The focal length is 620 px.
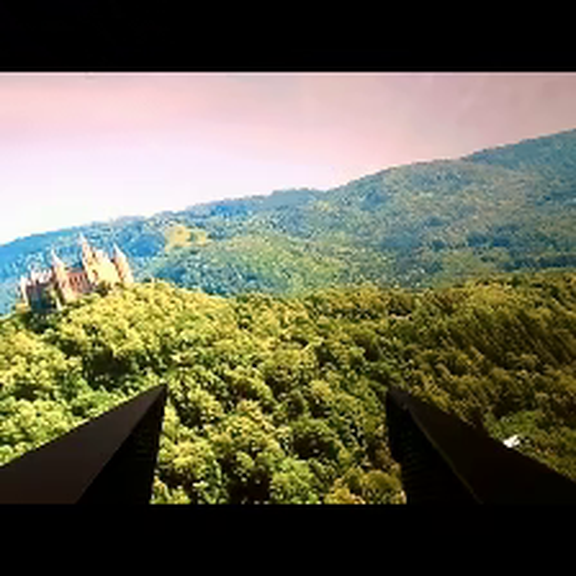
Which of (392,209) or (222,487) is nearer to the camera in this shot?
(222,487)

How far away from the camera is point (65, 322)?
56.3cm

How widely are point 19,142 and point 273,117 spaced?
0.279 m

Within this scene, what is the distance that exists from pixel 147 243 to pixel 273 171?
0.170m

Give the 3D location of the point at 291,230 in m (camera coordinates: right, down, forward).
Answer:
(0.025, -0.074, 0.665)

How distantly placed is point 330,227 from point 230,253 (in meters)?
0.121

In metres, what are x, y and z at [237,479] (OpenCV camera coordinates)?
(-0.024, 0.145, 0.494)

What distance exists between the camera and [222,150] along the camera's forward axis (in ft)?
2.231

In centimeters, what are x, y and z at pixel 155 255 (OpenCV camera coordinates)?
(-11.2, -4.3, 61.2)

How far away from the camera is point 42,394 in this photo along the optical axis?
0.532m

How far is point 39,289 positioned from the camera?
0.568m

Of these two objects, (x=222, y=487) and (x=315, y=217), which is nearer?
(x=222, y=487)

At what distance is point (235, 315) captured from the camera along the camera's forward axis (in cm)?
60.3

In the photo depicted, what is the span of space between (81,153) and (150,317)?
0.191m

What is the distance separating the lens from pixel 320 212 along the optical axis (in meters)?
0.686

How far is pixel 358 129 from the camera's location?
2.442 feet

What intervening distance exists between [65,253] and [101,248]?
3.4 cm

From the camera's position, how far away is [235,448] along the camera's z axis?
513mm

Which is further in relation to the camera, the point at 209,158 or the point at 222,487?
the point at 209,158

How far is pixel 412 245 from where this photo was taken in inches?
27.57

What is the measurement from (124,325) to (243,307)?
0.379ft
